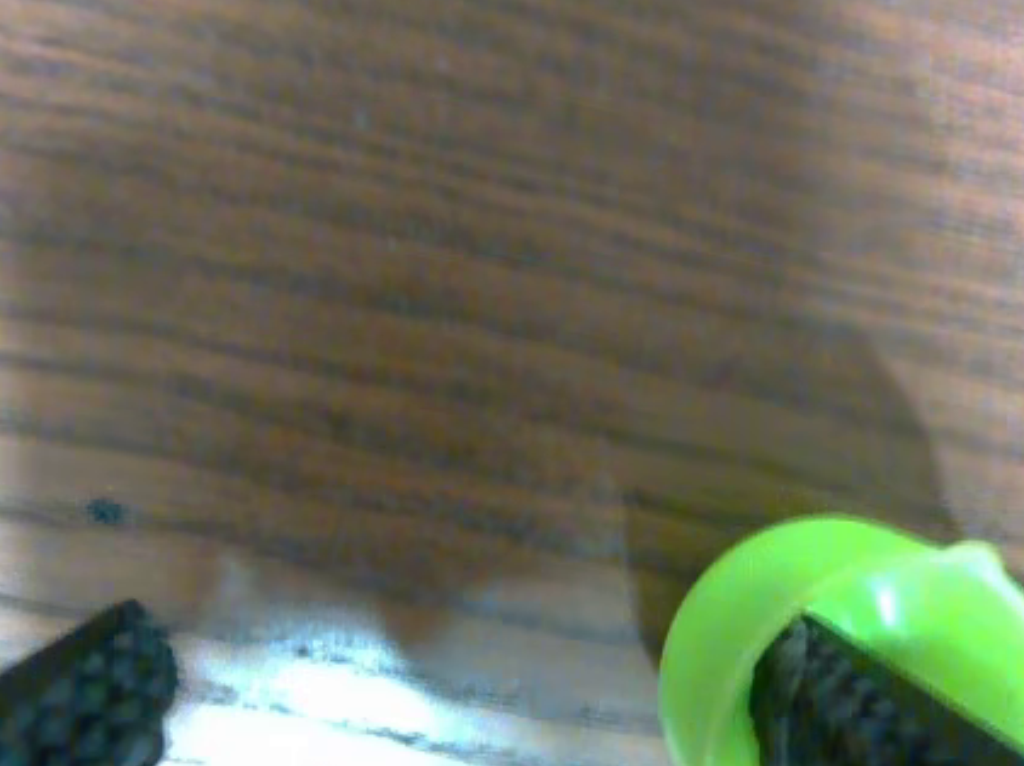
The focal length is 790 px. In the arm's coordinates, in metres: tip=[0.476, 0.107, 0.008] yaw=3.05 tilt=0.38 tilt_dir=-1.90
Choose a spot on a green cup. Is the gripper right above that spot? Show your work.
Green cup: at (792, 578)
Going straight down, the gripper lands at: (452, 610)
Error right in the image ≈ 0.040 m
Error up in the image ≈ 0.010 m
Image right, in the arm's axes = (cos(yaw), sin(yaw)) = (cos(3.05), sin(3.05)) = (-0.996, 0.091)
Image up, in the arm's axes = (-sin(yaw), cos(yaw)) = (-0.091, -0.996)
Move = error right · image right + error up · image up = 0.040 · (-0.996, 0.091) + 0.010 · (-0.091, -0.996) = (-0.041, -0.006) m
Goal = tip + move = (0.476, 0.107) + (-0.041, -0.006) = (0.435, 0.101) m
Length of the move = √((-0.041)² + (-0.006)²) = 0.041 m
Lined up (within 0.02 m)? 0.041 ≥ 0.02, so no
